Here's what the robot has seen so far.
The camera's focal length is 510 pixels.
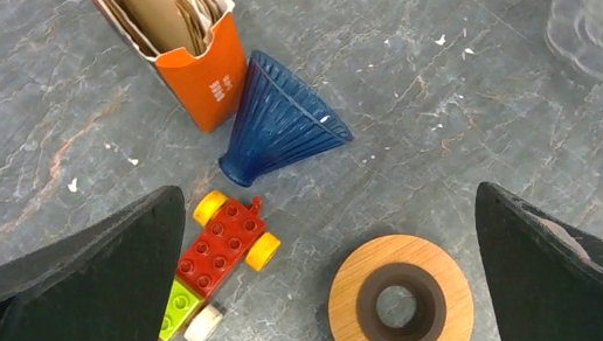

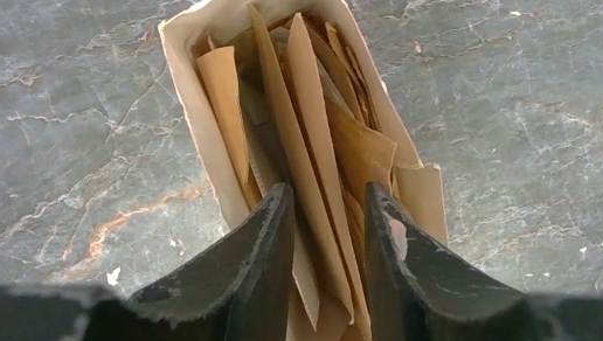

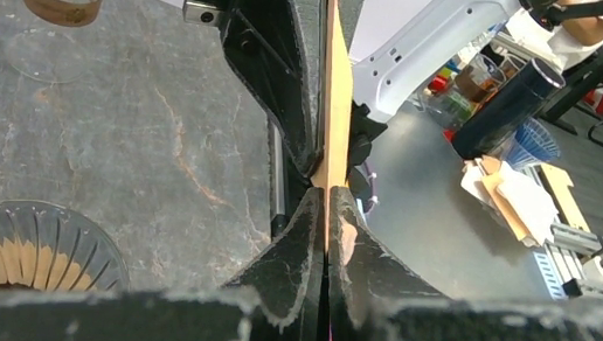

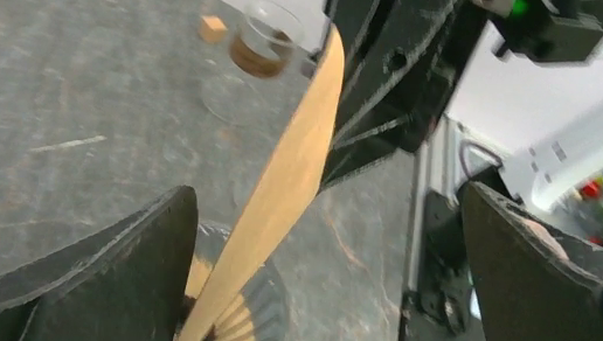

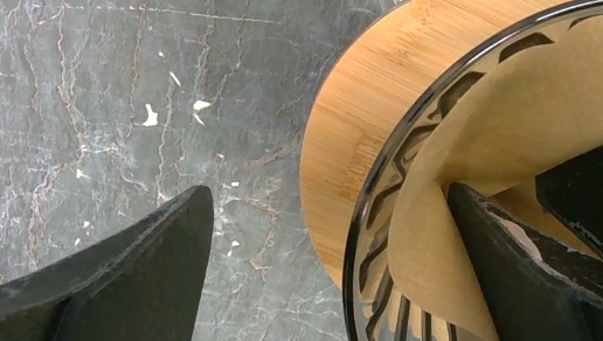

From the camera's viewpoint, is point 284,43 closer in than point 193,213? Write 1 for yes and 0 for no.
0
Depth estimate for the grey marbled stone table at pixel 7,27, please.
Around 24.0 cm.
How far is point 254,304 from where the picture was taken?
About 27.2 cm.
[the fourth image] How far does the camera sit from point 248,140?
Close to 62.0 cm.
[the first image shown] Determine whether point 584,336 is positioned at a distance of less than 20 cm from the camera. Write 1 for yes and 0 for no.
1
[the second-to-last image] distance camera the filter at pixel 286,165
Estimated at 17.7 cm.
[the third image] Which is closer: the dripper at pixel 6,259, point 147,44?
The closer one is the dripper at pixel 6,259.
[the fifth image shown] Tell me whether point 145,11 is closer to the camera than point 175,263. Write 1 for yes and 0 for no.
0
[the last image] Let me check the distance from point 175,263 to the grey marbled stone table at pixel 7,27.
That's roughly 18.7 cm.
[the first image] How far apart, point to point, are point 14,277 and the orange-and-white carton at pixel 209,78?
Somewhere around 23.9 cm.
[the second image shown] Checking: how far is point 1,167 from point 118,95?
Just about 7.5 cm.
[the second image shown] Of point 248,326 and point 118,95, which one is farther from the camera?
Point 118,95.
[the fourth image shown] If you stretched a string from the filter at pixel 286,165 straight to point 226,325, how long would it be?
That's roughly 22.2 cm.
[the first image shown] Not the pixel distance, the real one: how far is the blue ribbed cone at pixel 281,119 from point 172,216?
approx 20.0 cm
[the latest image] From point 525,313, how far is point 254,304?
roughly 20.0 cm
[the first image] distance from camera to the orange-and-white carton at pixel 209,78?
Around 31.4 cm.
